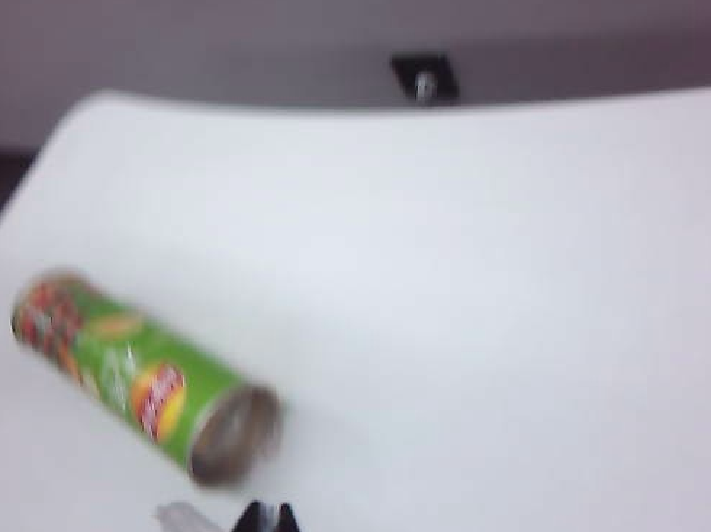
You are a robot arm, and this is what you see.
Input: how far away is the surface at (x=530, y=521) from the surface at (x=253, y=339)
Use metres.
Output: Around 0.214 metres, point to point.
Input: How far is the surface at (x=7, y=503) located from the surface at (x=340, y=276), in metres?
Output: Somewhere around 0.284 metres.
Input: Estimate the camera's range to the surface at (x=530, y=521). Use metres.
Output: The depth is 0.337 metres.
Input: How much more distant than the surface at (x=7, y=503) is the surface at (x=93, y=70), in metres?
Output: The surface at (x=93, y=70) sits 0.865 metres further back.
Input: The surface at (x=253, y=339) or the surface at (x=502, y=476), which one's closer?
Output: The surface at (x=502, y=476) is closer.
